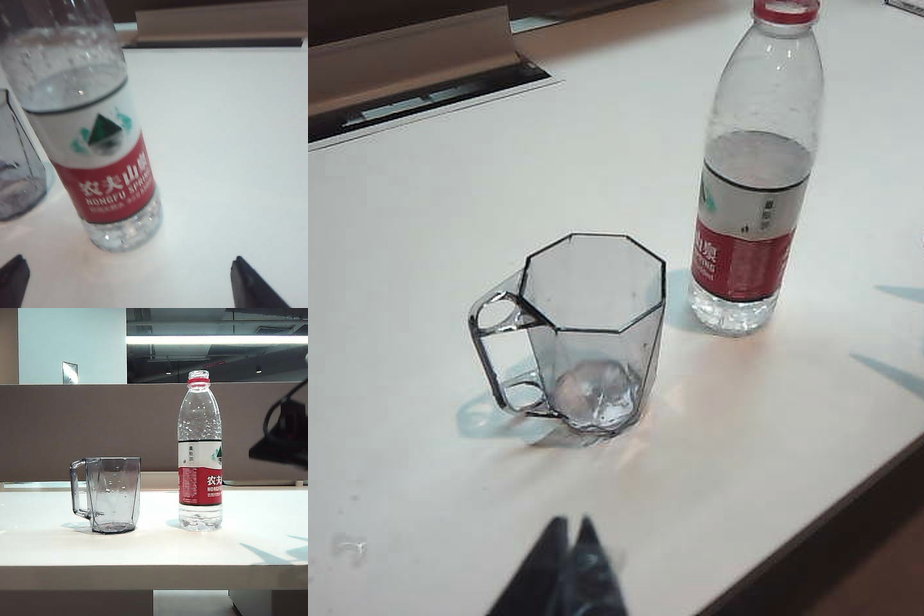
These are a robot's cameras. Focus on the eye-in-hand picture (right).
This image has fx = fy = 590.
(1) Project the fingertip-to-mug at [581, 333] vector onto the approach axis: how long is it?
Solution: 0.185 m.
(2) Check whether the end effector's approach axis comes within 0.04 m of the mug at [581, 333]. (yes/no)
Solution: No.
